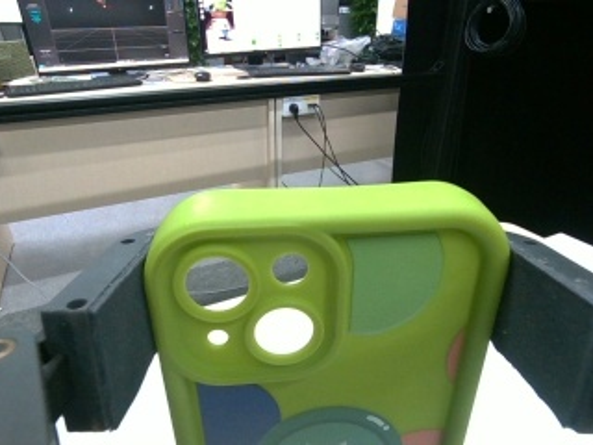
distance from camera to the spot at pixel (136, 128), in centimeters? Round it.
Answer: 151 centimeters
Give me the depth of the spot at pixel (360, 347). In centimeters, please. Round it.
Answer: 9 centimeters
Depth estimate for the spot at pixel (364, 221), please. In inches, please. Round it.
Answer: 3 inches
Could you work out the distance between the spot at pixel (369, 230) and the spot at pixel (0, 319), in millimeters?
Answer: 1820 millimeters
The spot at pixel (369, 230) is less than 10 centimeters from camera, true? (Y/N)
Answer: Y
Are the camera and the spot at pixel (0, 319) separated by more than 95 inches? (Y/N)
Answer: N
